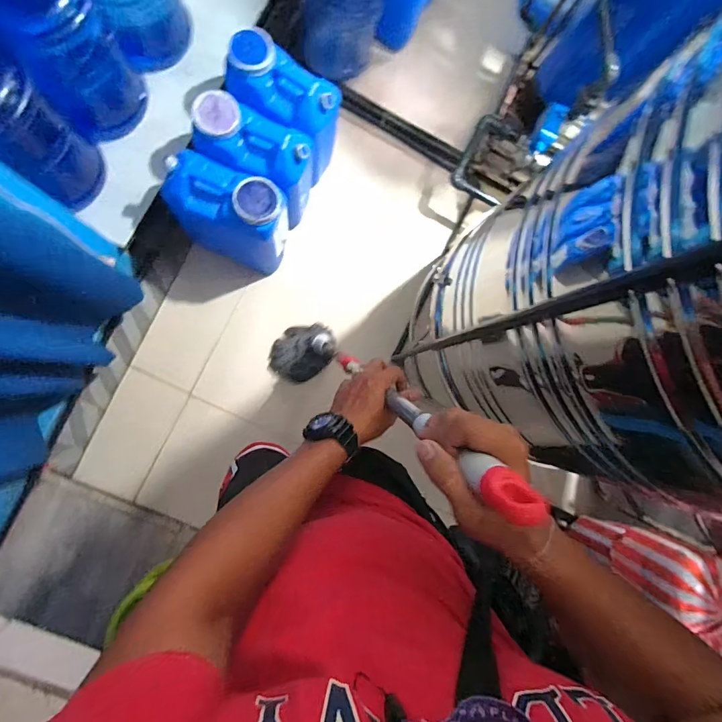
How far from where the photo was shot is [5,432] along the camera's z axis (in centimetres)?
116.4

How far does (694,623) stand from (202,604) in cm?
132.3

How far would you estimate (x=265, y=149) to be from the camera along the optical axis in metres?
1.15

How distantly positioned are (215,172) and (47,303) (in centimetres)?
59.6

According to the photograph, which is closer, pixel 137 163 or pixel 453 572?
pixel 453 572

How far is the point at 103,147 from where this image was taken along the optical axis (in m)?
1.18

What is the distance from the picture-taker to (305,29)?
142.2cm

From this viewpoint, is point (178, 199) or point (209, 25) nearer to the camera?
point (178, 199)

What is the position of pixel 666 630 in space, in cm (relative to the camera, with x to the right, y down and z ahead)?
(27.2, 23.9, 36.5)

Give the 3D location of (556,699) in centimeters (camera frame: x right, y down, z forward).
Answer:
(11.8, 20.5, 24.8)

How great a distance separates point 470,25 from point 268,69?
3.353 ft

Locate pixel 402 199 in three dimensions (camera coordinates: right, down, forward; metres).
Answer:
(0.159, -0.622, 1.583)

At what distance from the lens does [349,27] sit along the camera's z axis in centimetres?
135.1

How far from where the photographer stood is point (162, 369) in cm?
139.8

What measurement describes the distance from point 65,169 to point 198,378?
2.286 feet

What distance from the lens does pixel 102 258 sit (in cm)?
112.3

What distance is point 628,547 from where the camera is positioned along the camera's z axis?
1225 mm

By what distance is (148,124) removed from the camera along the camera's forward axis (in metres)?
1.23

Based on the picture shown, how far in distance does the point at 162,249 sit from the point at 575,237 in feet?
4.36

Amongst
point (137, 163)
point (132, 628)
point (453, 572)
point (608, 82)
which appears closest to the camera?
point (132, 628)

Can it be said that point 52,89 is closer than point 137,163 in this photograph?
Yes

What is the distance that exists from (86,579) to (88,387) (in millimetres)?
614

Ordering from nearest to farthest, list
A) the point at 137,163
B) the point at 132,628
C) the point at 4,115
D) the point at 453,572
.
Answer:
the point at 132,628 → the point at 453,572 → the point at 4,115 → the point at 137,163
